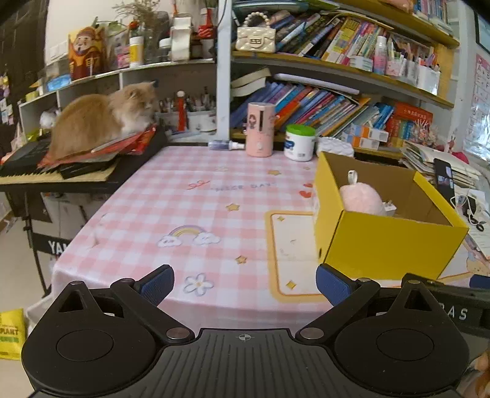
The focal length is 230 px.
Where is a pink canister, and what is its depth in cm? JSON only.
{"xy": [261, 118], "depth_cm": 61.4}
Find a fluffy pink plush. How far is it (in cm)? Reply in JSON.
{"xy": [359, 197], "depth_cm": 28.5}
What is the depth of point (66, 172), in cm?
50.6
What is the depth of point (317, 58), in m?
0.625
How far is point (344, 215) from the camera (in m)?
0.251
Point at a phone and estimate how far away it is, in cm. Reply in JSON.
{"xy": [441, 178], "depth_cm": 49.9}
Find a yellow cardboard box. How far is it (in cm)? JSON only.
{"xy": [417, 241], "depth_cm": 25.1}
